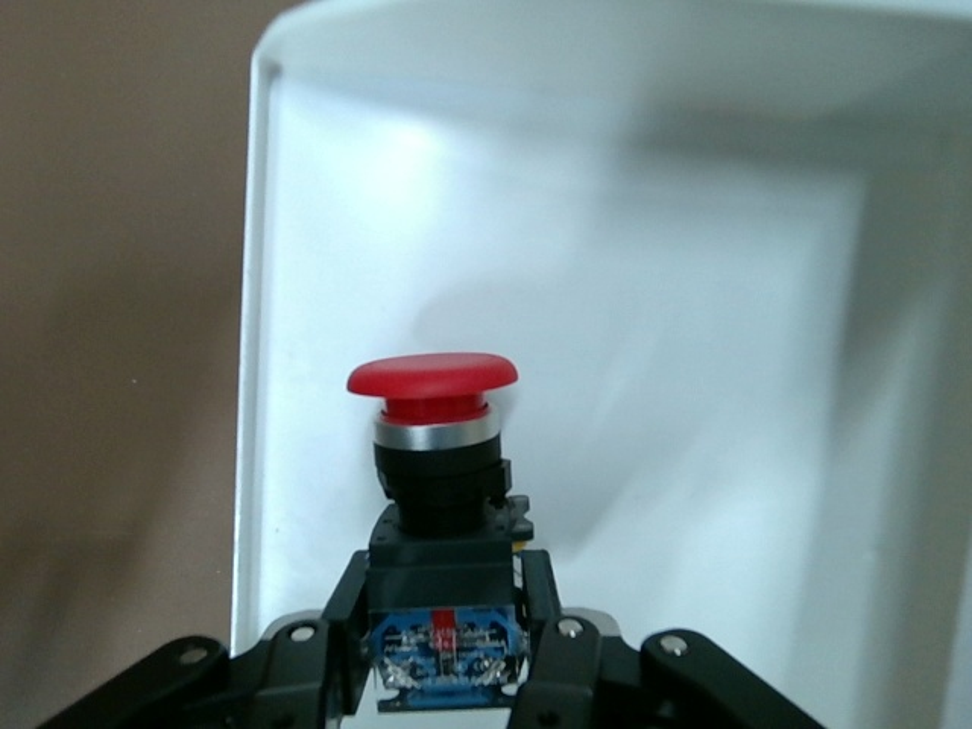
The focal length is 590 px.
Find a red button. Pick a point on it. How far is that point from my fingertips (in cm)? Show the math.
Where the fingertips would meet: pixel (450, 580), depth ≈ 16.4 cm
Red button: pixel (427, 388), depth ≈ 13.2 cm
Ahead = object depth − fingertip depth = 13.2 − 16.4 = -3.2 cm
Right of the fingertips ≈ -0.3 cm
Down from the fingertips ≈ -5.5 cm
Straight-line distance = √(ahead² + right² + down²) = √((-3.2)² + (-0.3)² + (-5.5)²) = 6.4 cm
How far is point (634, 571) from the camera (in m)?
0.193
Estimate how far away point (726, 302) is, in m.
0.180
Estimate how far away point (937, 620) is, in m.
0.186
